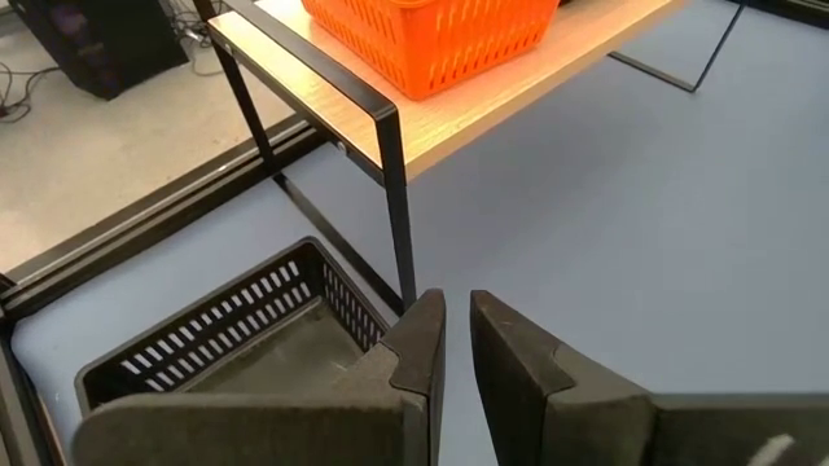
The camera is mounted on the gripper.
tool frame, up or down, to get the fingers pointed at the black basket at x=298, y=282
down
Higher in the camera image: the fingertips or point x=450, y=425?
the fingertips
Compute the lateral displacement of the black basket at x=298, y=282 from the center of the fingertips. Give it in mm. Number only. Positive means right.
-94
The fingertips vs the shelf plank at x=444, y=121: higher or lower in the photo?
lower
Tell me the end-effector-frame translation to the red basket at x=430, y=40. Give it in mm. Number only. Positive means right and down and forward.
[-5, -74, 110]
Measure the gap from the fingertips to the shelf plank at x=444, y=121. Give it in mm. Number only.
124
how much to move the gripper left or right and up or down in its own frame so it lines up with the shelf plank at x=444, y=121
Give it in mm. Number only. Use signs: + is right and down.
[3, -39]
